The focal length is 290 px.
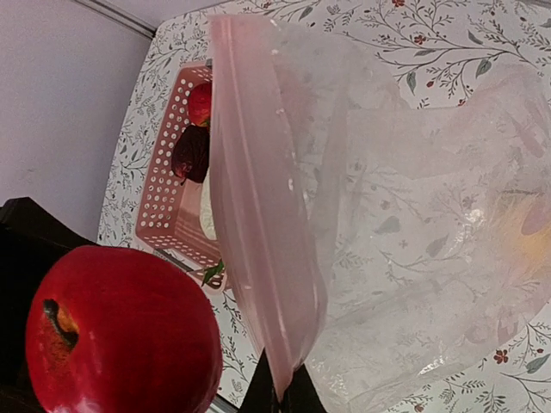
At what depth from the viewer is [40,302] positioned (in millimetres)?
69

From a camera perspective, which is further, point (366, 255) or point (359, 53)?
point (359, 53)

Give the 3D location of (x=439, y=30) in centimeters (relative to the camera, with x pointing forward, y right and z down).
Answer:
(29.4, 21.1, -22.7)

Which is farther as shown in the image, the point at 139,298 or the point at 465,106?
the point at 465,106

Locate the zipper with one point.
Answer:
(258, 215)

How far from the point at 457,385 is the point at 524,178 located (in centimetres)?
23.9

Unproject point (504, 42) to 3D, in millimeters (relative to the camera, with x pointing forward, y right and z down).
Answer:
(249, 283, -202)

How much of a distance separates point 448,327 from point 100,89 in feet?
2.783

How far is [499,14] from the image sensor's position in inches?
9.78

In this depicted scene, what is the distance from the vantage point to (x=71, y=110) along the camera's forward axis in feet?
1.879

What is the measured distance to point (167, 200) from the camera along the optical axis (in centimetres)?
47.1

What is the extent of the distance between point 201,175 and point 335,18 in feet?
1.034

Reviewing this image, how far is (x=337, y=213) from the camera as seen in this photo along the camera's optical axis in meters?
0.304

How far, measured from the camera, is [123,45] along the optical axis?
634mm

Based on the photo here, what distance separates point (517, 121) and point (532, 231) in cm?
11.8

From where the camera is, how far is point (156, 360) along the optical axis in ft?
0.213

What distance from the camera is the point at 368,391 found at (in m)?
0.274

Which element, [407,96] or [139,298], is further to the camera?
[407,96]
